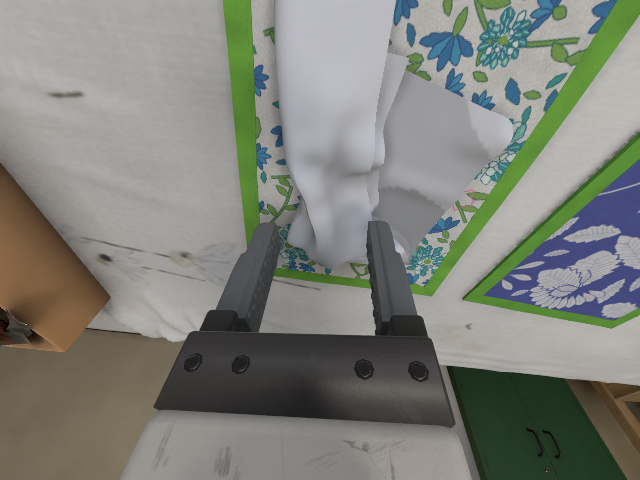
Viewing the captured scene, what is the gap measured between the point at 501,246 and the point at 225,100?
210mm

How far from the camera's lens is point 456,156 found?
0.456ft

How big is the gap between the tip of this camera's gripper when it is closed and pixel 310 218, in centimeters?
1.2

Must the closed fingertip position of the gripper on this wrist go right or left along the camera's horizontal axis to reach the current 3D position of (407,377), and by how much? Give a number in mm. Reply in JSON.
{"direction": "right", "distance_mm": 20}

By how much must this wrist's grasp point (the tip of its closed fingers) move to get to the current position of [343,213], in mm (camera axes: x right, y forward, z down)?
(13, 24, -13)

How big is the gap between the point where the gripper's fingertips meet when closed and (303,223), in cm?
3.7

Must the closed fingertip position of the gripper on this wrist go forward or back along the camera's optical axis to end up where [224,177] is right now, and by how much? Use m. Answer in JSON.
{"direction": "forward", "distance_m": 0.031}

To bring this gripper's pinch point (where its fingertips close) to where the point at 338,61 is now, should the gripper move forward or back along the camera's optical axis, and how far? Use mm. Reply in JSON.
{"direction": "back", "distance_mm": 25}

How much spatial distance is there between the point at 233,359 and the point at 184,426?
0.63 inches

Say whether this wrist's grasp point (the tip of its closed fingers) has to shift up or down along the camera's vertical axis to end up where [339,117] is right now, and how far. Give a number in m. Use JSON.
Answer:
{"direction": "up", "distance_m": 0.052}

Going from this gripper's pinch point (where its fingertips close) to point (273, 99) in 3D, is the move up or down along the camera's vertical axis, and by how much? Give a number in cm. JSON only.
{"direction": "up", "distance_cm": 6.9}

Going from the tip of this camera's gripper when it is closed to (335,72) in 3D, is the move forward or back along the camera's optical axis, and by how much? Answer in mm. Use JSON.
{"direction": "back", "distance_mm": 24}

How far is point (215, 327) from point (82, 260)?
239 millimetres

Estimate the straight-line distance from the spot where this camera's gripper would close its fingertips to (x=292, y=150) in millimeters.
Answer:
44

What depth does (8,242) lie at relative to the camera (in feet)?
0.568

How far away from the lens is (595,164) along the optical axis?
14.1 centimetres

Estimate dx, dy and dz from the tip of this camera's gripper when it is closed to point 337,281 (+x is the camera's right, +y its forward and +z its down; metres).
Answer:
(0.014, 0.090, 0.040)

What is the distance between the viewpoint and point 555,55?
108 millimetres

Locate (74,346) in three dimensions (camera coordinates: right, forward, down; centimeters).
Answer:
(-191.4, 192.2, 83.0)

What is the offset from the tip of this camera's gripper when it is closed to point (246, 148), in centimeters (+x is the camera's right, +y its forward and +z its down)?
(-4.4, 1.4, -5.0)
